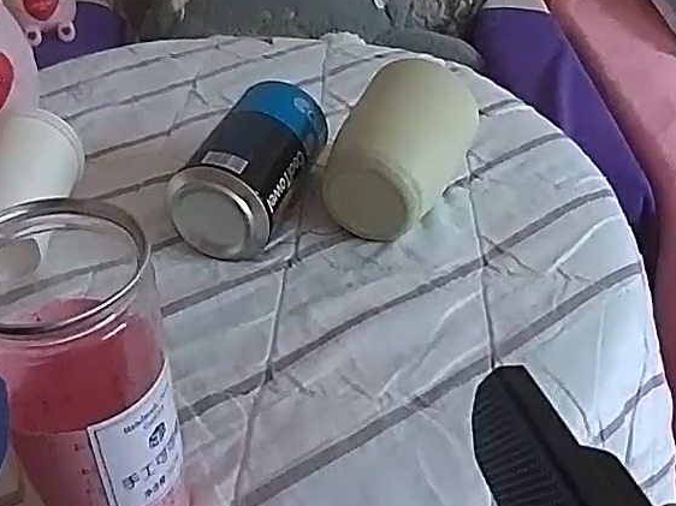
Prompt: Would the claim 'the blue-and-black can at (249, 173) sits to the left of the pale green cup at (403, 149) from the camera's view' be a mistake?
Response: no

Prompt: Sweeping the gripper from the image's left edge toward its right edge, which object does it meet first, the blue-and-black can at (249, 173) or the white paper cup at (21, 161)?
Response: the white paper cup

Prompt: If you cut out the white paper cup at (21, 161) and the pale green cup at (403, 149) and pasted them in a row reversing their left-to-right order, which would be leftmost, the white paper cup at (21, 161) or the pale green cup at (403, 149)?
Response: the pale green cup

